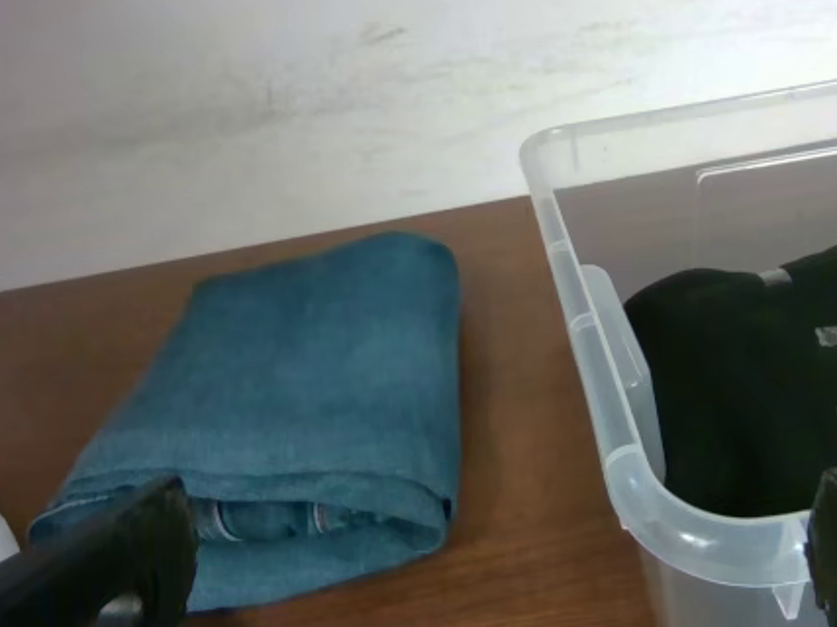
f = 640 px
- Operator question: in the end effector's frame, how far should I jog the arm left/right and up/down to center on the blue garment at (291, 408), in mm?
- Left by 108 mm, down by 124 mm
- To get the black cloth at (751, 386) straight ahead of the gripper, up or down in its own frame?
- Down
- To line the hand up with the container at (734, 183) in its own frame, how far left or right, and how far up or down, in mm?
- Right by 131 mm, down by 39 mm
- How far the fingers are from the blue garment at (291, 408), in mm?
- Around 248 mm
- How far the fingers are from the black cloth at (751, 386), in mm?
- Around 180 mm
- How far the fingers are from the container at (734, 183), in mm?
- Around 317 mm
